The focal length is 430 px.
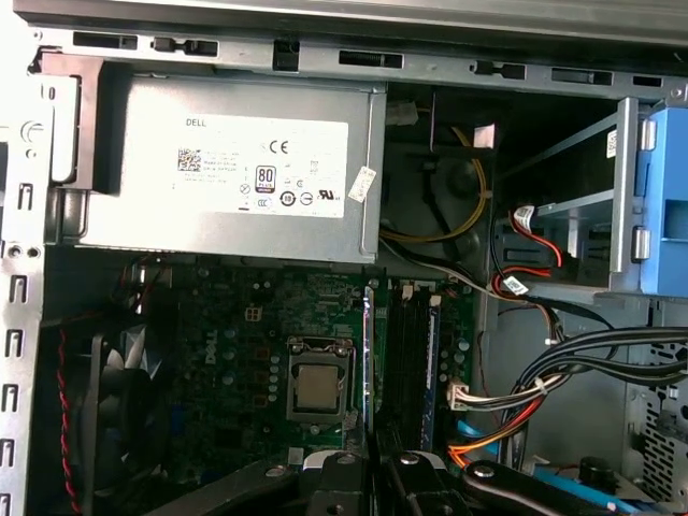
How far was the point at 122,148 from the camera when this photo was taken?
0.186 m

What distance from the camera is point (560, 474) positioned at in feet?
1.108

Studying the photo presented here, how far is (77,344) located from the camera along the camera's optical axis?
0.617 ft

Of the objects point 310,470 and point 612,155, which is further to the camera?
point 612,155

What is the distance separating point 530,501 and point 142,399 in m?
0.214

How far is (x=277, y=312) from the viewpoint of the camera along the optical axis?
33.0 centimetres

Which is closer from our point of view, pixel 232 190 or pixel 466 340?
pixel 232 190

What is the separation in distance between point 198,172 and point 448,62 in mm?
118

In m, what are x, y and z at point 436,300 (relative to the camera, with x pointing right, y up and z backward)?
(0.069, -0.027, -0.312)

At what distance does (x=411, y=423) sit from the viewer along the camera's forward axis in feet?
1.063

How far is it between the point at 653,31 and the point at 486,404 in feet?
0.748

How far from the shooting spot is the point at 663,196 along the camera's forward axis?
18.1 centimetres

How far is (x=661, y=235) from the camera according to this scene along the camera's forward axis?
7.15 inches

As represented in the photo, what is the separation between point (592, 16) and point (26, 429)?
290mm

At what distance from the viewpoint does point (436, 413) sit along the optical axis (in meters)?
0.319

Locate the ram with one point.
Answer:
(368, 356)

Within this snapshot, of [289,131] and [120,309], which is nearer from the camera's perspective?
[289,131]

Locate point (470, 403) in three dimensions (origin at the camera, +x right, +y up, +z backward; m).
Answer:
(0.090, -0.099, -0.300)
